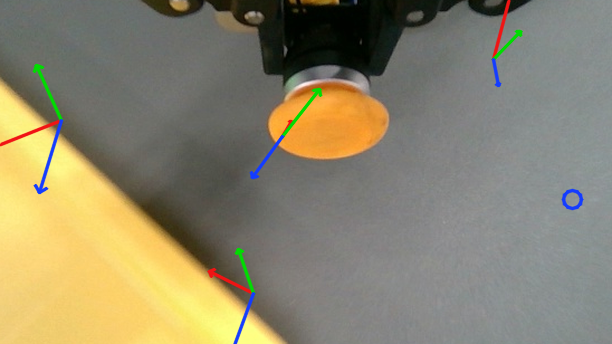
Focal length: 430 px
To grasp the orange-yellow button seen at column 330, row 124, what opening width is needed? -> about 38 mm
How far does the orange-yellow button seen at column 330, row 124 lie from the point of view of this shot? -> about 136 mm
